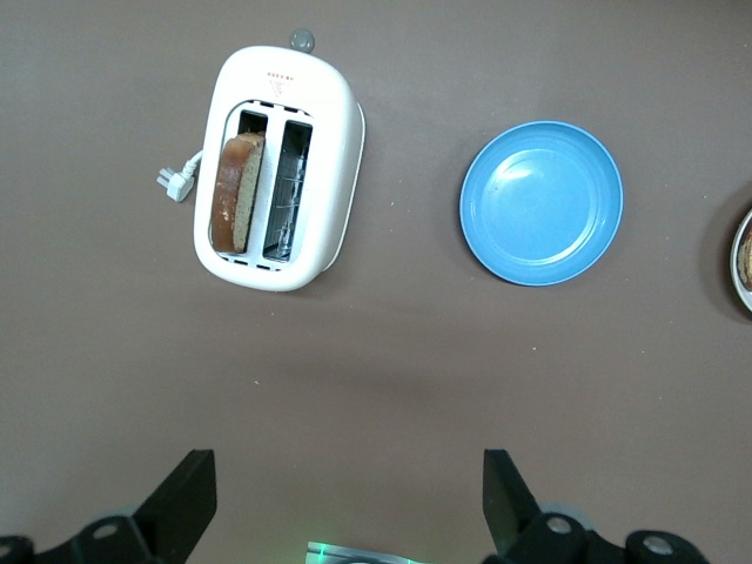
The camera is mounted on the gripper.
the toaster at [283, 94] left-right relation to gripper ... left
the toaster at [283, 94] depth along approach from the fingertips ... 255mm
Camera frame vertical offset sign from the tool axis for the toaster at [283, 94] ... up
